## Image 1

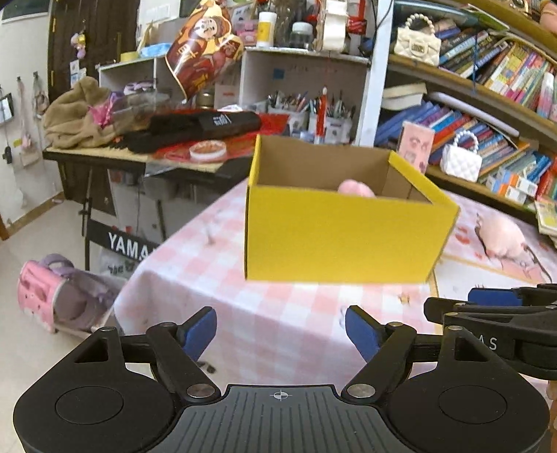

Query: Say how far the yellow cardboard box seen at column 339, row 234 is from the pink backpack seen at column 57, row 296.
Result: 97.4 centimeters
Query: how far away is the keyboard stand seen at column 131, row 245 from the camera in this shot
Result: 99.3 centimeters
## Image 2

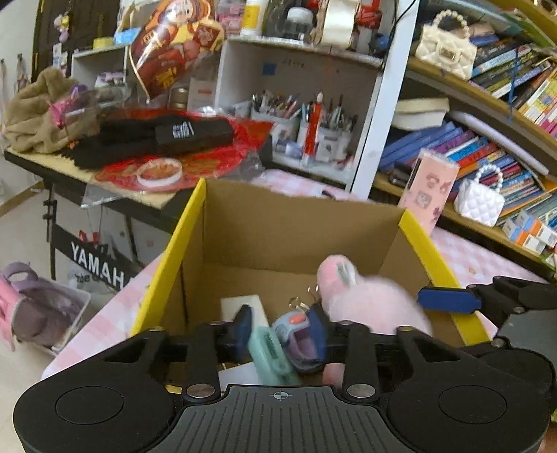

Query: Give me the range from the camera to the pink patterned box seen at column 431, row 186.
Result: 42.9 centimeters
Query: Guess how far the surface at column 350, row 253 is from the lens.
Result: 33.6 centimeters
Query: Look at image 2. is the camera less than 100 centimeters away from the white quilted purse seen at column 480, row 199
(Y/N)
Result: Y
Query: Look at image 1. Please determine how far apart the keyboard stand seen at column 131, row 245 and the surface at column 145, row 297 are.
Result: 77.8 centimeters
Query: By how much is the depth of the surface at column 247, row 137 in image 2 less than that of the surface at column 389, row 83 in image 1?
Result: 13.1 centimeters
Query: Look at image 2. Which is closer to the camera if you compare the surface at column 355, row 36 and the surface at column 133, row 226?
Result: the surface at column 355, row 36
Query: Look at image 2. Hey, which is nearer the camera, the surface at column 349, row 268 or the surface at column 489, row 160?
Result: the surface at column 349, row 268
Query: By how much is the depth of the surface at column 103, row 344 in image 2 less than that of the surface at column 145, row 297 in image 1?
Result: 11.9 centimeters
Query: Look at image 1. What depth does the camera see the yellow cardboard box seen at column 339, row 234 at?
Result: 28.4 centimeters
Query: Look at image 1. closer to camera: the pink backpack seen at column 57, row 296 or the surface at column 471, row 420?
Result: the surface at column 471, row 420
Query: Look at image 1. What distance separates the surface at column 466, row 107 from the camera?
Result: 60.3 centimeters
